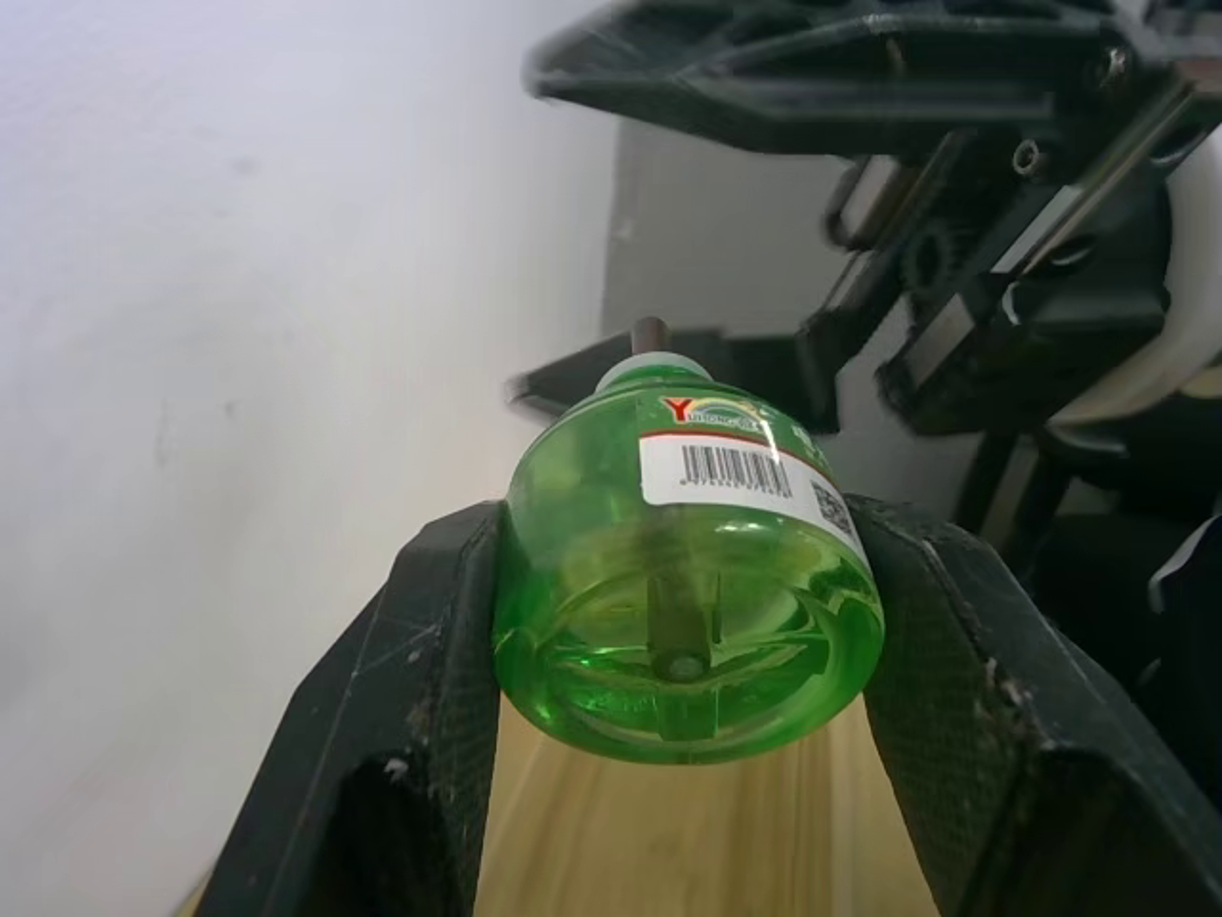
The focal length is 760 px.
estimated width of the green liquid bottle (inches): 1.6
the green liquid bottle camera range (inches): 3.0
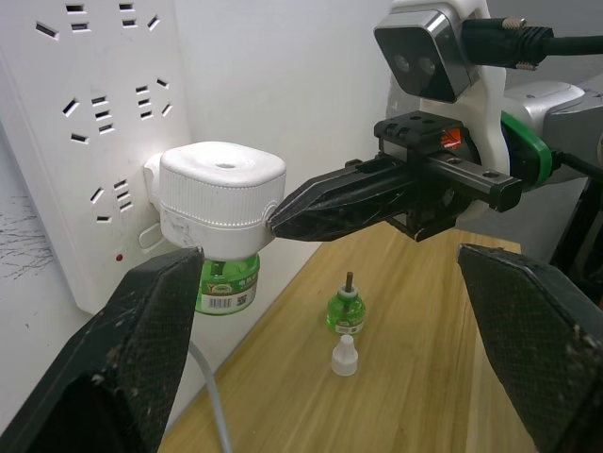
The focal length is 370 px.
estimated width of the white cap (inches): 1.0
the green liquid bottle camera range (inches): 7.1
